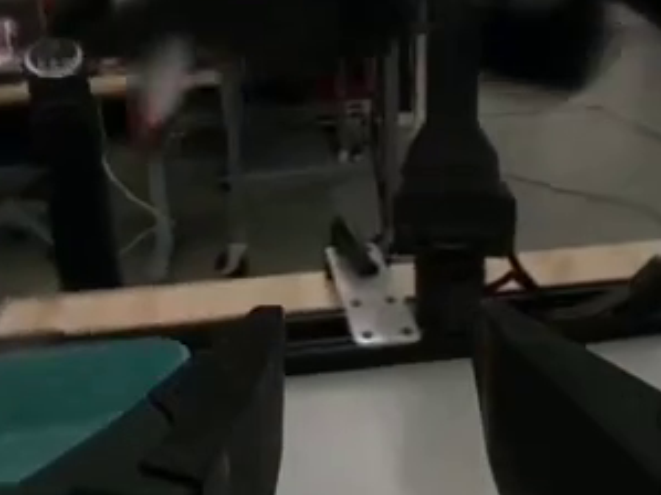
From the lens, the spot at column 34, row 314 is about 653 millimetres away.
With the spot at column 334, row 25 set to zero depth, the spot at column 571, row 184 sits at 3164 millimetres.
Between the spot at column 268, row 299 and the spot at column 63, row 111, the one that comes first in depth is the spot at column 268, row 299.
The distance between the camera and the spot at column 536, row 387 comes out to 82 millimetres.
distance from the spot at column 334, row 25 to the spot at column 268, row 299 is roughly 470 millimetres
The estimated depth of the spot at column 239, row 233 from the camera is 2844 millimetres.
